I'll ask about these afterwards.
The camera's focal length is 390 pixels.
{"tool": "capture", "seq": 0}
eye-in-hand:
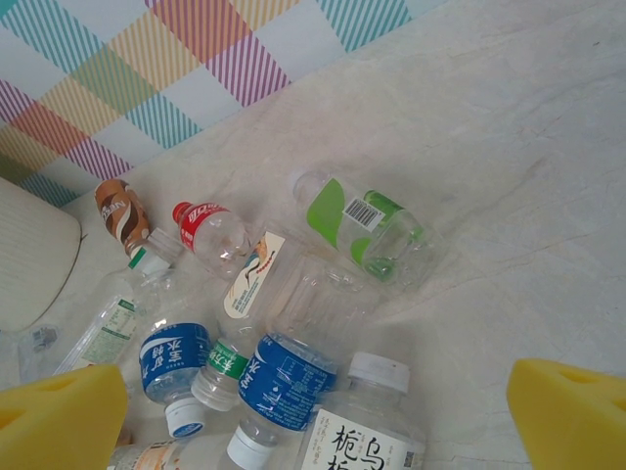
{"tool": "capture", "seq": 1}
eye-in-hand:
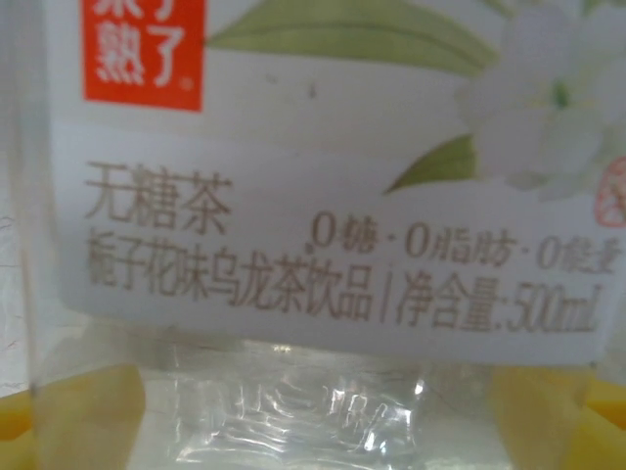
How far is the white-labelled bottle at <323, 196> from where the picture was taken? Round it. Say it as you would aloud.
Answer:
Eight centimetres
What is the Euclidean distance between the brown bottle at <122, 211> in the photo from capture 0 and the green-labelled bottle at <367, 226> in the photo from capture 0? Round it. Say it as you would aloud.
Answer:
Thirty-eight centimetres
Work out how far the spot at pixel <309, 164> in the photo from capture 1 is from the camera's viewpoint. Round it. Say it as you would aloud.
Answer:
Eight centimetres
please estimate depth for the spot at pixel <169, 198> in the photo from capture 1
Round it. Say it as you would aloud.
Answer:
Eight centimetres
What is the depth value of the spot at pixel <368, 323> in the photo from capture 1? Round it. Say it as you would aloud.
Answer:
Nine centimetres
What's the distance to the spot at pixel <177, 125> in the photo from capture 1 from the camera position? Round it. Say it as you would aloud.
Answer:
Eight centimetres
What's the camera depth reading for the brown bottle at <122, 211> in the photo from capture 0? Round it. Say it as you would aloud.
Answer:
Fifty-two centimetres
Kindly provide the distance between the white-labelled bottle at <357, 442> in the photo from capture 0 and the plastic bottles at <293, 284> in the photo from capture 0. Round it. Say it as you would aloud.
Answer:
Twelve centimetres
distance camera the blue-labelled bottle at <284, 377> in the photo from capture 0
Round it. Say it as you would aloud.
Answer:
Twenty-six centimetres
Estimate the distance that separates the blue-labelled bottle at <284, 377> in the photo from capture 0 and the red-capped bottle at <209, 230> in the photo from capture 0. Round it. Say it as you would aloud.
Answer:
Eighteen centimetres
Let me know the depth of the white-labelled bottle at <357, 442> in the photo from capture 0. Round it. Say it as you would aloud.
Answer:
Twenty-three centimetres
